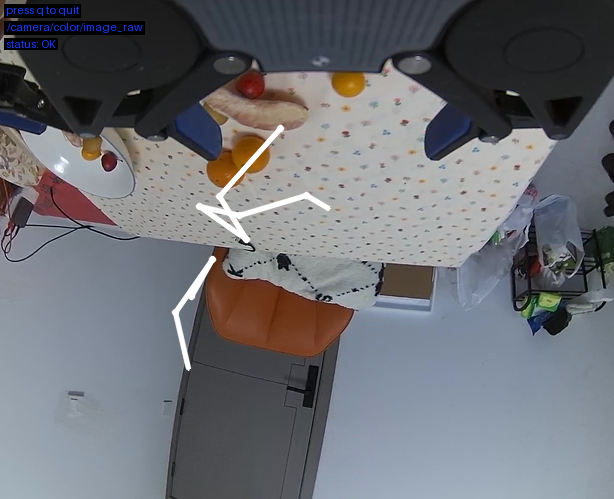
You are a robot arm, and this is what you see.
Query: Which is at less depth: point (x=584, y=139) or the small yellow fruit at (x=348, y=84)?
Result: small yellow fruit at (x=348, y=84)
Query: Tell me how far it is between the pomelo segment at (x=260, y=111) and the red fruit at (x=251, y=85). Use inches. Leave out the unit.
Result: 1.0
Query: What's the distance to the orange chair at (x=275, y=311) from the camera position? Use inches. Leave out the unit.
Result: 41.5
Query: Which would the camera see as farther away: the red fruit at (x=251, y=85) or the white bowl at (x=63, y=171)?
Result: white bowl
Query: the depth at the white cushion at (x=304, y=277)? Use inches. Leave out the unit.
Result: 36.6
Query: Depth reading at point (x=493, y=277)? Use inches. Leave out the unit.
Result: 54.6
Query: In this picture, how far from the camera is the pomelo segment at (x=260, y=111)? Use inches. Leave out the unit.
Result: 9.5
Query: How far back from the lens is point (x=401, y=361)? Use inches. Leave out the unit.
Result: 63.0
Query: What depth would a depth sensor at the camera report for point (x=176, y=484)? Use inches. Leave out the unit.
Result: 57.5
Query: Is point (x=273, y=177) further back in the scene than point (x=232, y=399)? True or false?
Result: false
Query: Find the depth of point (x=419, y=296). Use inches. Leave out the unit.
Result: 63.7
